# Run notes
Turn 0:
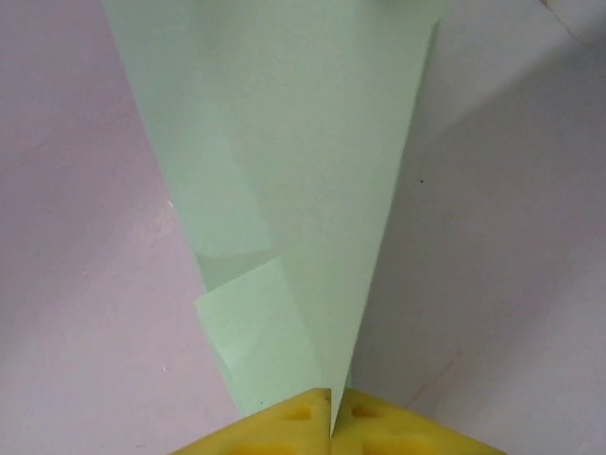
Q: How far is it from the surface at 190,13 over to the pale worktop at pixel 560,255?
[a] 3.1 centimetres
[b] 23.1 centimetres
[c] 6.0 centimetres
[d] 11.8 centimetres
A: d
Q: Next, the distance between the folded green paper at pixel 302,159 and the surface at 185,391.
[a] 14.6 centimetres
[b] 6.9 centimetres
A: b
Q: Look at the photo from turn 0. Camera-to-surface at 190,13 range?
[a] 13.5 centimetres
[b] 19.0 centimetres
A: a
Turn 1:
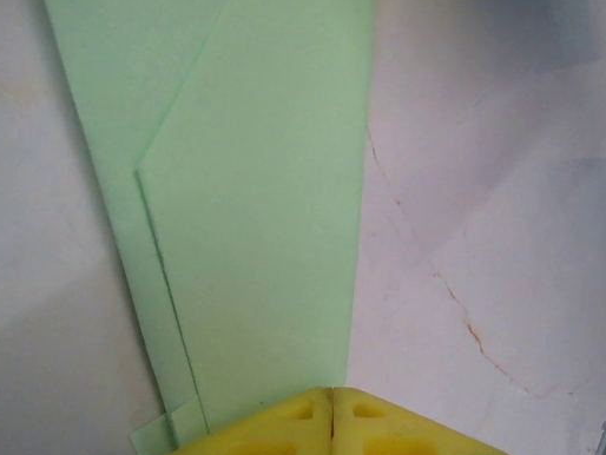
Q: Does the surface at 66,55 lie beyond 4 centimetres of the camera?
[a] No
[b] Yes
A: b
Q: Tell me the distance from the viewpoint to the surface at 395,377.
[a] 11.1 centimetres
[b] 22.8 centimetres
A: a
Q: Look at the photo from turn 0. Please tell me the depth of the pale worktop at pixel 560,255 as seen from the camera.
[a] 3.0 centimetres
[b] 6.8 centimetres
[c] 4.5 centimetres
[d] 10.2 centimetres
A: d
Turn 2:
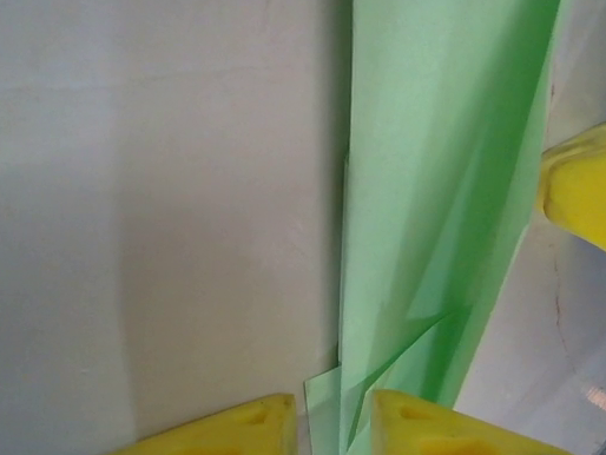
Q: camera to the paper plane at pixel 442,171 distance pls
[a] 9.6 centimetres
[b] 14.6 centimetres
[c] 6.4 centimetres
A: a
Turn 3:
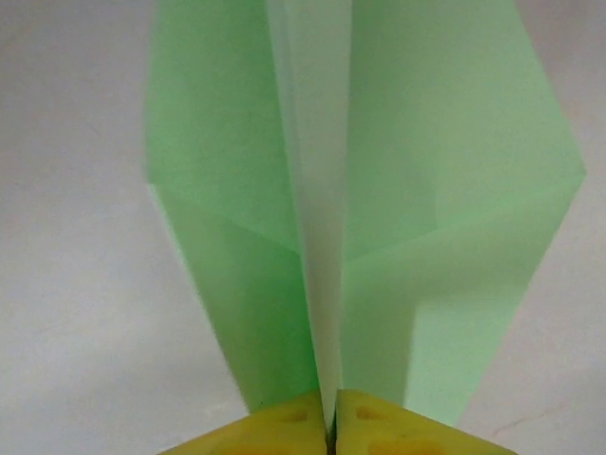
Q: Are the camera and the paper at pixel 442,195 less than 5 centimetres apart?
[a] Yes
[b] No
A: b
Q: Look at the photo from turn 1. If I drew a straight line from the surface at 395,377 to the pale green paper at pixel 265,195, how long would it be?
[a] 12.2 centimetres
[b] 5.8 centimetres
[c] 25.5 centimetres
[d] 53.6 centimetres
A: b
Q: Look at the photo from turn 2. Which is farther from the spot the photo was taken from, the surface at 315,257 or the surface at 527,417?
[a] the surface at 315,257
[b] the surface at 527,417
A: b
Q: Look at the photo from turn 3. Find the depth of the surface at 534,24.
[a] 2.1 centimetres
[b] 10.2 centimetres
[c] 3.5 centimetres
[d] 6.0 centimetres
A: b
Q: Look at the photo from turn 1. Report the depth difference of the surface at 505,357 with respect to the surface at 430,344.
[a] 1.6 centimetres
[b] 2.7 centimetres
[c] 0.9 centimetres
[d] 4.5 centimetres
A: b
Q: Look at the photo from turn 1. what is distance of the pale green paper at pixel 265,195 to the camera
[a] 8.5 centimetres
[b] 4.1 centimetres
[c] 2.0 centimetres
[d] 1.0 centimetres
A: a
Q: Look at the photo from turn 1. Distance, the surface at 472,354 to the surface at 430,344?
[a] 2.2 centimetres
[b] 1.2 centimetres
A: a
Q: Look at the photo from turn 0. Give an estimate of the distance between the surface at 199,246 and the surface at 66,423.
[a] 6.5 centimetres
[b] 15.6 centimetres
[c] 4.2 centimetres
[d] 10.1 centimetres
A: a
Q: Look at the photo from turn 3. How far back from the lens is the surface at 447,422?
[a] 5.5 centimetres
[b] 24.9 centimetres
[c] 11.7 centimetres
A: c
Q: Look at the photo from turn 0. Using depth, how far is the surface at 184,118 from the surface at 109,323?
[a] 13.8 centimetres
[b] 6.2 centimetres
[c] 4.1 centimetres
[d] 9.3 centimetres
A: b
